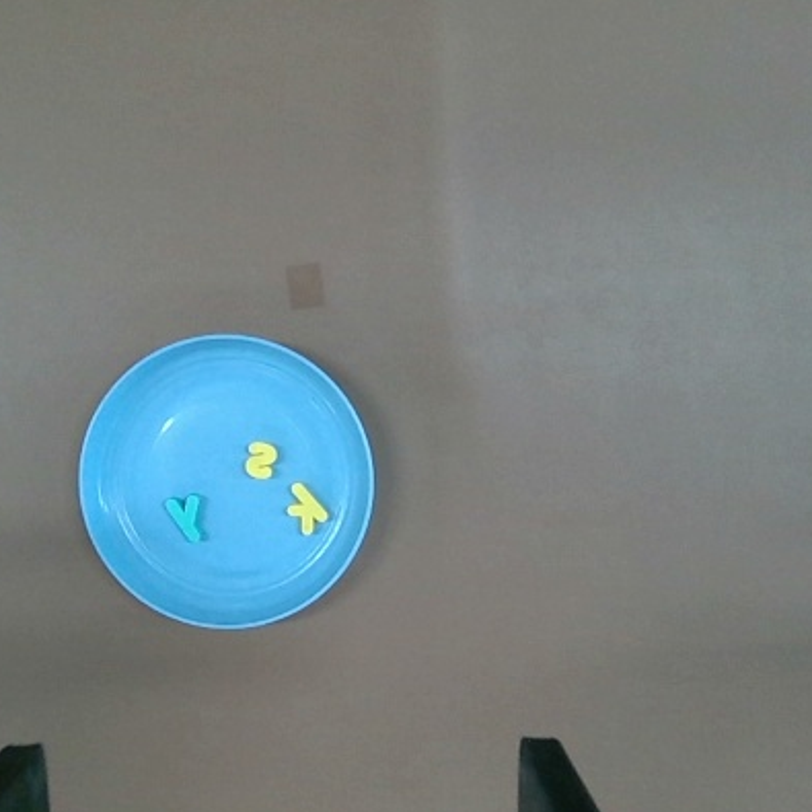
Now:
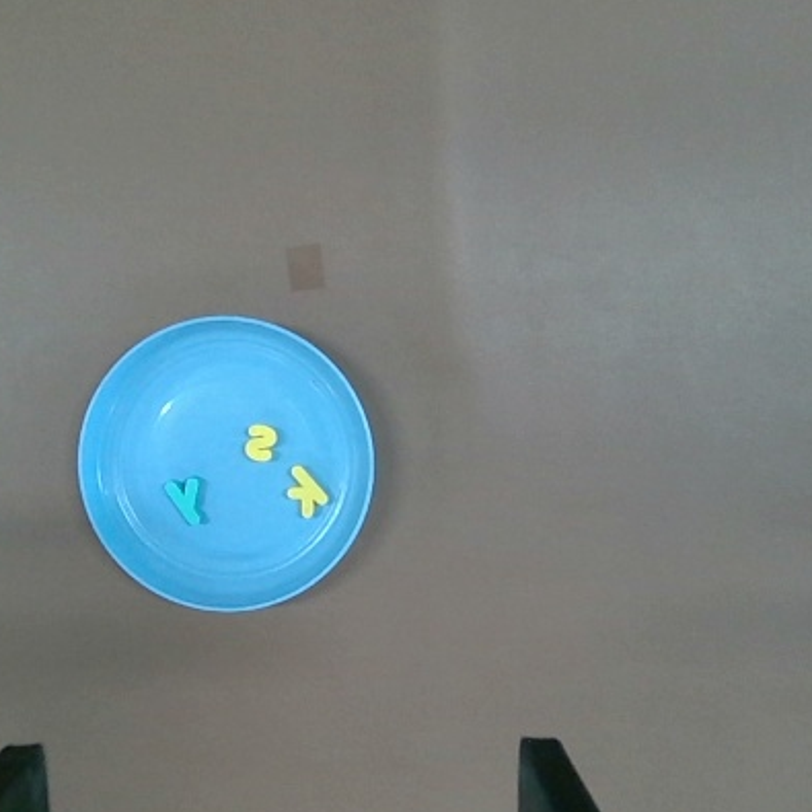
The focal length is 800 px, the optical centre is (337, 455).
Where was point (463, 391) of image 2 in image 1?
[462, 409]
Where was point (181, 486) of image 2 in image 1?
[182, 503]
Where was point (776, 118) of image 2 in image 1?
[771, 138]
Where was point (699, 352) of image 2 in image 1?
[697, 370]
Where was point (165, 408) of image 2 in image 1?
[166, 425]
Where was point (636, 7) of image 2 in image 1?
[632, 29]
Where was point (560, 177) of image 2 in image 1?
[558, 197]
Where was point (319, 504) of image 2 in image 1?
[319, 521]
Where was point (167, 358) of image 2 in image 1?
[168, 376]
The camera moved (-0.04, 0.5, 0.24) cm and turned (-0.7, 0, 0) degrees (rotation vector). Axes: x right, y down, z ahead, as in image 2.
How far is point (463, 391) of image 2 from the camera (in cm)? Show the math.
Same point in image 1: (462, 409)
Lens distortion: small
Without the rotation = (462, 409) rotated by (0.7, 0, 0) degrees = (462, 399)
Disparity in y = 399 - 391 = 8 px, too small to triangulate
Depth by eye ≈ 54.6 cm
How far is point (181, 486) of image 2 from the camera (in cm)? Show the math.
Same point in image 1: (182, 503)
Lens distortion: small
Without the rotation = (182, 503) rotated by (0.7, 0, 0) degrees = (182, 493)
Disparity in y = 493 - 486 = 7 px, too small to triangulate
Depth by eye ≈ 54.9 cm
